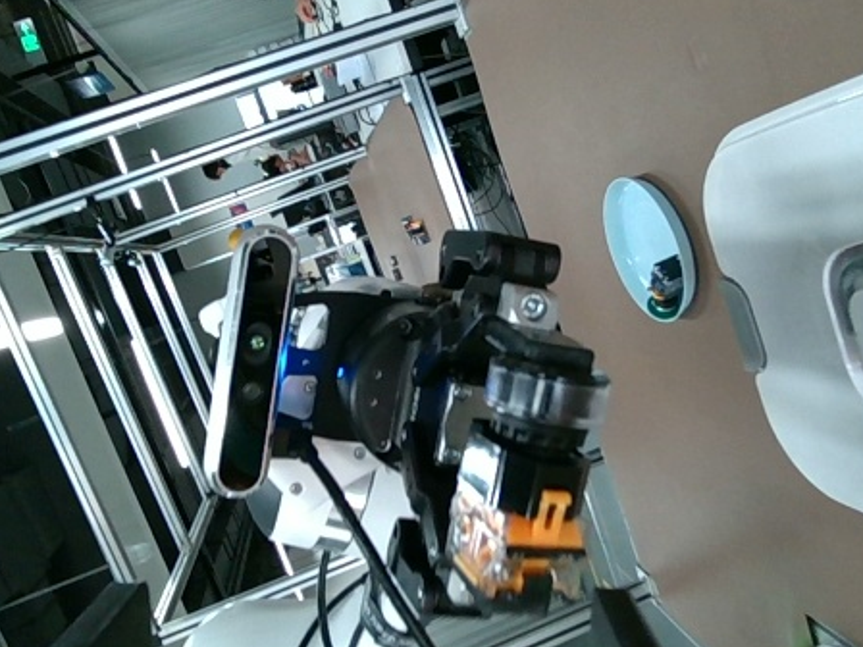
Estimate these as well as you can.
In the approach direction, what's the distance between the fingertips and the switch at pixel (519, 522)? 38 millimeters in the pointing direction.
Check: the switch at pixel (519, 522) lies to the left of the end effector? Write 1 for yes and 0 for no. 0
